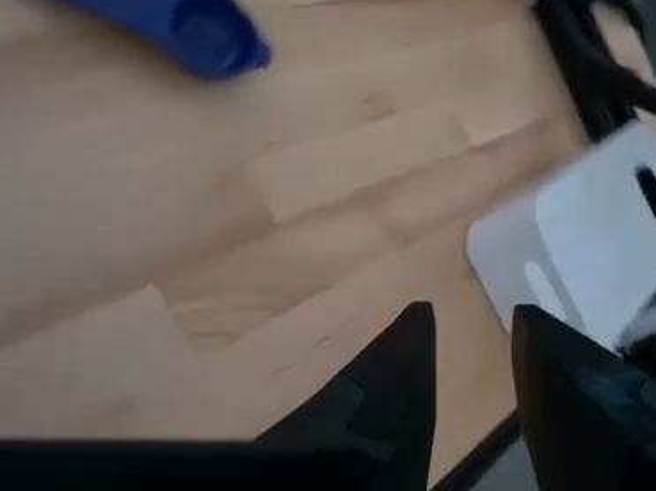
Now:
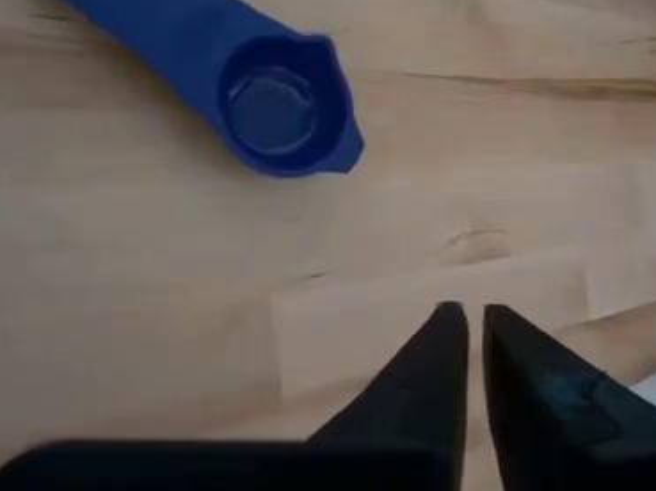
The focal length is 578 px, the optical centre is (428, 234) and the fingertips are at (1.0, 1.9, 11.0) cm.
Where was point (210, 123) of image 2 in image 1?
[173, 52]
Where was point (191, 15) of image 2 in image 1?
out of view
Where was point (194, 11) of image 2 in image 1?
out of view
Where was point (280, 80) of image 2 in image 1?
[202, 23]
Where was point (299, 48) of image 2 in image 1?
out of view
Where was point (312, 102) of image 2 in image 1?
[229, 31]
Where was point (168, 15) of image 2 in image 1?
out of view
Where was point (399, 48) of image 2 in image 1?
out of view
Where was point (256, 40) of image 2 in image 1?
out of view
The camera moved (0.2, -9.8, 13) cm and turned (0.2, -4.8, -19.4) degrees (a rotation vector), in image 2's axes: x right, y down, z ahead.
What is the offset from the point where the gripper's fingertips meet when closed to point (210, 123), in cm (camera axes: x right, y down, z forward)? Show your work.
Match in image 1: (173, 52)
Lens distortion: small
Without the rotation = (173, 52) rotated by (-0.2, 4.8, 19.4) degrees = (300, -5)
Parallax in y = -5 - 123 = -128 px
Pixels from centre = -5 - 234 = -239 px
Depth = (focal length * move down - pixels from centre * move ahead) / parallax = (578 * (-9.8) - (-239) * 13) / (-128) = (-5664.4 - (-3107)) / (-128) = -2557.4 / (-128) = 20.0 cm
Right of the camera = (x - centre x) * depth / focal length = (210 - 428) * 20.0 / 578 = -7.5 cm
Down from the camera = (y - centre y) * depth / focal length = (123 - 234) * 20.0 / 578 = -3.8 cm
From the fingertips = (right, down, depth) - fingertips = (-7.5, -3.8, 20.0) - (1.0, 1.9, 11.0) = (-8.5, -5.7, 9.0) cm
Would closing now pinch that exact spot? no
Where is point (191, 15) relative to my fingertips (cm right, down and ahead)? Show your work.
Match in image 1: out of view, so can't triangulate
Depth by eye: about 19.1 cm
Right of the camera = (x - centre x) * depth / focal length = (191 - 428) * 19.1 / 578 = -7.8 cm
Down from the camera = (y - centre y) * depth / focal length = (15 - 234) * 19.1 / 578 = -7.2 cm
From the fingertips = (right, down, depth) - fingertips = (-7.8, -7.2, 19.1) - (1.0, 1.9, 11.0) = (-8.8, -9.1, 8.1) cm
Would closing now pinch that exact spot? no
